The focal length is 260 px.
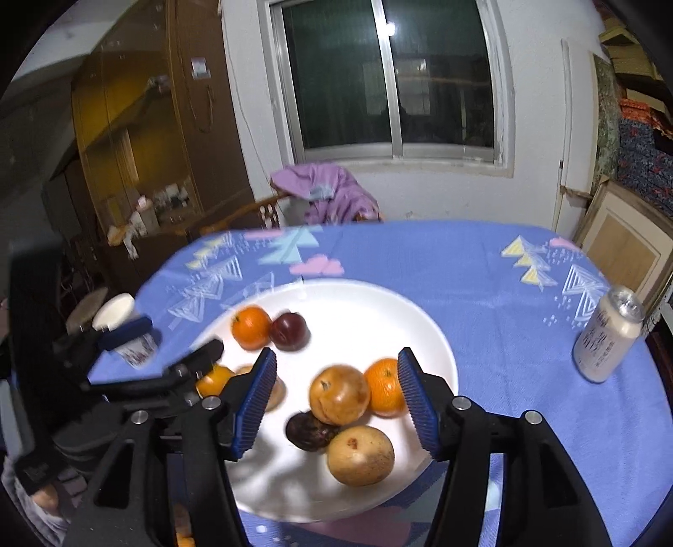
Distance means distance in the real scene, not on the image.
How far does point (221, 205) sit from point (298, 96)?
742 millimetres

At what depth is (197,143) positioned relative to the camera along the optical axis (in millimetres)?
888

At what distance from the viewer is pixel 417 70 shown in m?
0.891

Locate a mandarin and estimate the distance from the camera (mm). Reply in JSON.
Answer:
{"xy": [385, 387], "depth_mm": 177}

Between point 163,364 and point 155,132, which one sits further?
point 155,132

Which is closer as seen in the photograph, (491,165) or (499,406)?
(499,406)

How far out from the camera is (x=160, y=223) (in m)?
1.069

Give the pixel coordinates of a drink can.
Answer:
(606, 337)

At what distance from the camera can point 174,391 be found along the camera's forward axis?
103 millimetres

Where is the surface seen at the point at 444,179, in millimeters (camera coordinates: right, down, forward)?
(511, -519, 1095)

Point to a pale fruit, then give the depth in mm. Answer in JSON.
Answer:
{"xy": [361, 456], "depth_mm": 136}

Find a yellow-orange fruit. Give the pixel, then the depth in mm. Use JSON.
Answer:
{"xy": [339, 395], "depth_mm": 157}

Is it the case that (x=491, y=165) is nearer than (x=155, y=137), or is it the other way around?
(x=491, y=165)

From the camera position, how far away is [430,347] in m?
0.221

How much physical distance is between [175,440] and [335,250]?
393mm

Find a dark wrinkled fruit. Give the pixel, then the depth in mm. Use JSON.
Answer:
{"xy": [311, 428], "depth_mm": 164}

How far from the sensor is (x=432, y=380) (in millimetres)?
84

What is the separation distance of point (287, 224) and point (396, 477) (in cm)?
138.0

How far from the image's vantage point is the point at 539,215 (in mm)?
1018

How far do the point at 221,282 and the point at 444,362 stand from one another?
1.200 feet

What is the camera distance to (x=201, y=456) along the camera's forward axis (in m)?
0.049

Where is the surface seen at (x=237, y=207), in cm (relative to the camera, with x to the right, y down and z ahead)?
(-52.0, -41.3, 122.8)
